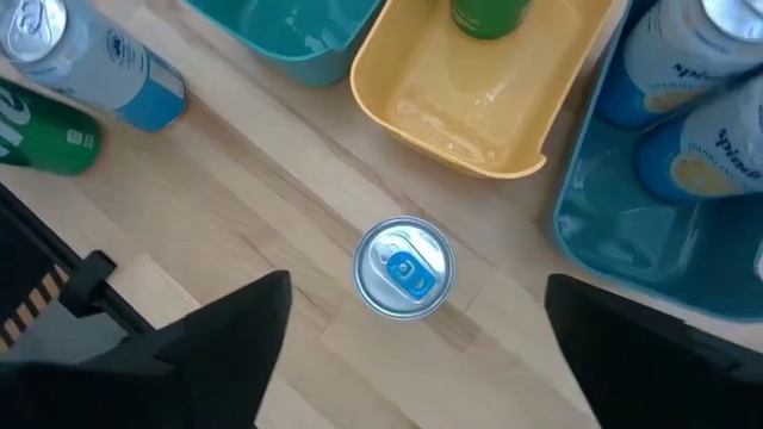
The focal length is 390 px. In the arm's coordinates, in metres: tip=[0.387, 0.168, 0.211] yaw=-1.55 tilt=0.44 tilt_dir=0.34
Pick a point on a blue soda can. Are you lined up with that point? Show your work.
Blue soda can: pixel (405, 268)
Going straight down, the gripper lands at: (428, 265)
Offset right in the image ≈ -0.011 m
Offset up in the image ≈ -0.002 m
Image right, in the arm's axes = (cos(yaw), sin(yaw)) = (cos(-1.55), sin(-1.55)) = (0.021, -1.000)
Image up, in the arm's axes = (-sin(yaw), cos(yaw)) = (1.000, 0.021)
Move = offset right * image right + offset up * image up = -0.011 * (0.021, -1.000) + (-0.002) * (1.000, 0.021) = (-0.002, 0.011) m
Target = tip + move = (0.387, 0.168) + (-0.002, 0.011) = (0.385, 0.179) m
Length of the move = sqrt((-0.002)^2 + 0.011^2) = 0.011 m
Lined up (within 0.02 m)? 0.011 < 0.02, so yes
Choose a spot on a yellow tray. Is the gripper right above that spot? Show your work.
Yellow tray: pixel (470, 107)
Going straight down, the gripper lands at: (428, 265)
Offset right in the image ≈ 0.032 m
Offset up in the image ≈ 0.124 m
Image right, in the arm's axes = (cos(yaw), sin(yaw)) = (cos(-1.55), sin(-1.55)) = (0.021, -1.000)
Image up, in the arm's axes = (-sin(yaw), cos(yaw)) = (1.000, 0.021)
Move = offset right * image right + offset up * image up = 0.032 * (0.021, -1.000) + 0.124 * (1.000, 0.021) = (0.125, -0.029) m
Target = tip + move = (0.387, 0.168) + (0.125, -0.029) = (0.512, 0.139) m
Length of the move = sqrt(0.125^2 + (-0.029)^2) = 0.128 m
Lined up (within 0.02 m)? 0.128 >= 0.02, so no
